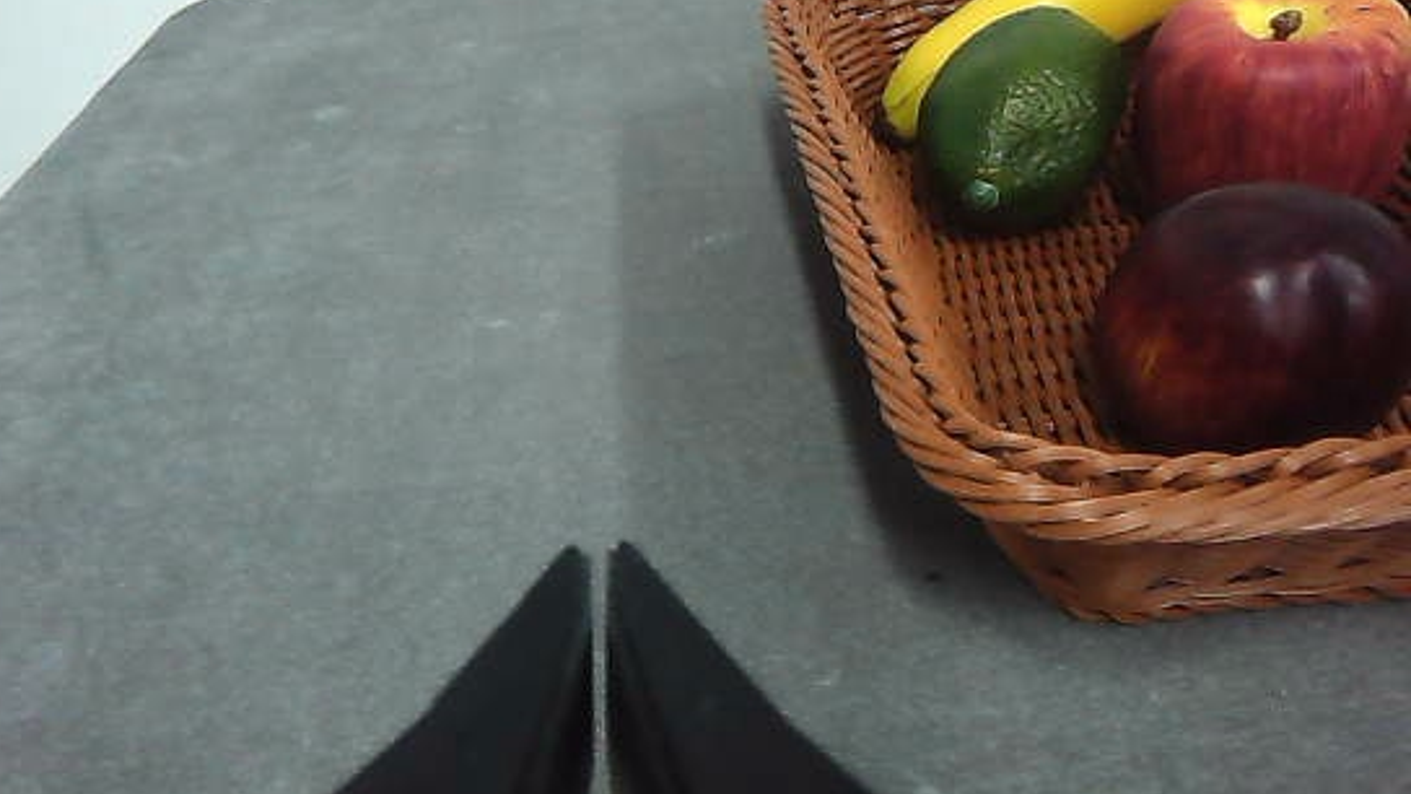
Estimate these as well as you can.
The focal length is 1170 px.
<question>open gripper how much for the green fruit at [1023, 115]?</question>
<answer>around 2.0 inches</answer>
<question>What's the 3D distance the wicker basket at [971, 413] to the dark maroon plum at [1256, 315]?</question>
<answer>around 2.7 inches</answer>
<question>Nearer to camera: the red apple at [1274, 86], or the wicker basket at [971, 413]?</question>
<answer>the wicker basket</answer>
